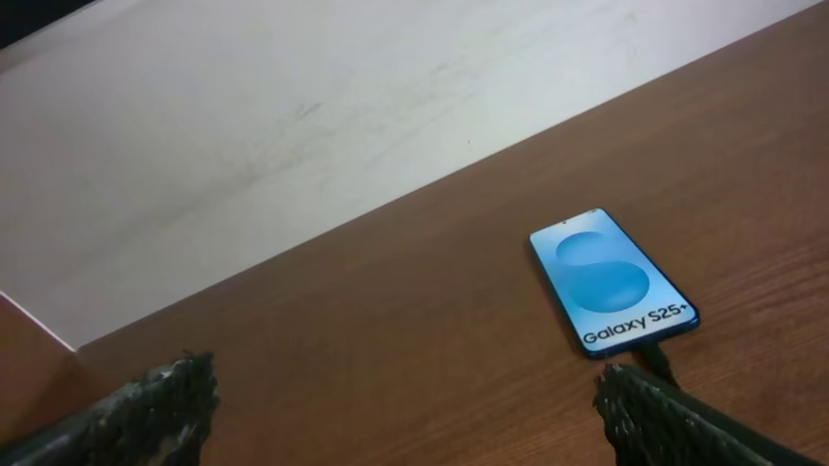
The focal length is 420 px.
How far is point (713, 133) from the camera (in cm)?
43.9
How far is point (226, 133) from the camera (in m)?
0.564
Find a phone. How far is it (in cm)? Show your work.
Position in the image: (628, 310)
Edge pixels: (562, 306), (651, 261)
Size in the image = √((651 - 562)² + (306 - 261)²) = 100 px
Actual size ≈ 7.6 cm
Distance from the camera = focal length · actual size / size in the image = 420 · 7.6 / 100 = 31.9 cm
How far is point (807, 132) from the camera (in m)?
0.381
